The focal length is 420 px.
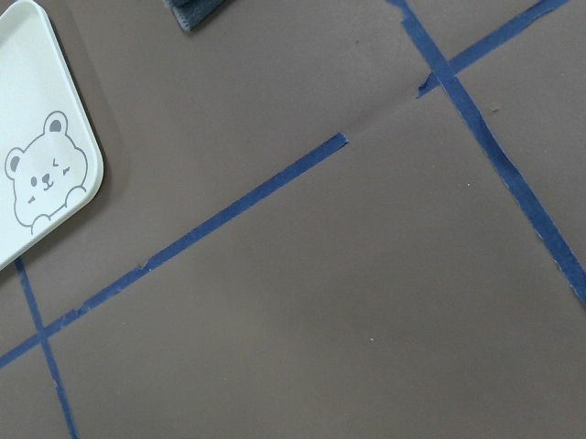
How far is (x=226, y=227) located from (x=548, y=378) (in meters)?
0.22

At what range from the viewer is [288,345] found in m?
0.29

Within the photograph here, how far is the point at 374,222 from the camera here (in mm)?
272

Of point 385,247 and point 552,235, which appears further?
point 385,247

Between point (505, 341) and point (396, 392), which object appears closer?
point (505, 341)

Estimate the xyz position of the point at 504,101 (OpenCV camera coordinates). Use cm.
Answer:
(12.3, -6.9, 24.7)

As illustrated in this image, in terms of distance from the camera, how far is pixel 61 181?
0.38 m

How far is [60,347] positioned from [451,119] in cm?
36.8

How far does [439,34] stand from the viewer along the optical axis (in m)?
0.26

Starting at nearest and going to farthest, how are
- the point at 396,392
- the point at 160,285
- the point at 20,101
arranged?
the point at 396,392
the point at 160,285
the point at 20,101

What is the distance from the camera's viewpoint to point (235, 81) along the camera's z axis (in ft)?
1.05

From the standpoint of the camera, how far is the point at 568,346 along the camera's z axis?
0.23 metres

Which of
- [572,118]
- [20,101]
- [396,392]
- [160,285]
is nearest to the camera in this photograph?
[572,118]

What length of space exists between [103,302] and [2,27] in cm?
30.2

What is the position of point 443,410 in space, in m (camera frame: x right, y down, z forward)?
(0.088, 0.114, 0.250)

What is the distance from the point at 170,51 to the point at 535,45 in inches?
10.35

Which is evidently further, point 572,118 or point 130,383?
point 130,383

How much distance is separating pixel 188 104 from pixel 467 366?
27.0 cm

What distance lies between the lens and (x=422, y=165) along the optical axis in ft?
0.86

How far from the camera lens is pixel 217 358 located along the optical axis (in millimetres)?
311

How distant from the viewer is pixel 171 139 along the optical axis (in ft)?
1.11

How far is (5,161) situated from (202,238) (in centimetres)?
24.6

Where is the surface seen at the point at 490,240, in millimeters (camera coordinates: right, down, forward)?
(114, 13, 246)
